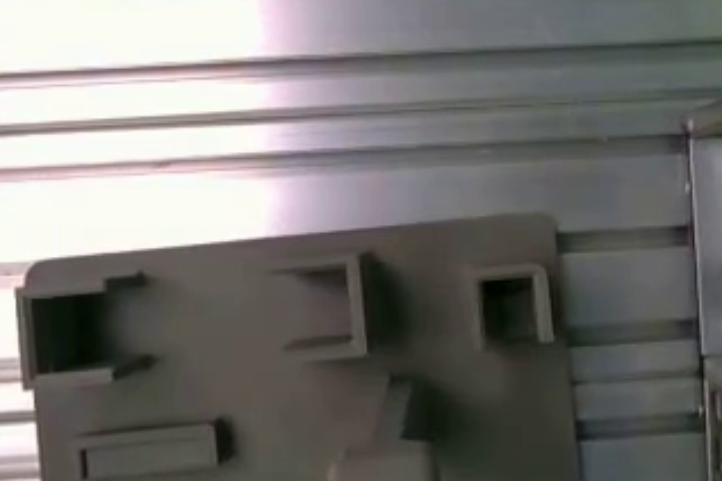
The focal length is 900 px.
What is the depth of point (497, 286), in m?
0.359
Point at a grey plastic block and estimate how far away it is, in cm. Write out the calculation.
Pixel: (178, 450)
Opposite edges: (81, 459), (217, 445)
Apparent size = √((217 − 81)² + (459 − 445)²) = 137 px
Physical size ≈ 5.4 cm
Depth = focal length × physical size ÷ apparent size = 900 × 5.4 ÷ 137 = 35.5 cm
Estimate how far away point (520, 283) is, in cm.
36.1
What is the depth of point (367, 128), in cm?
38.0
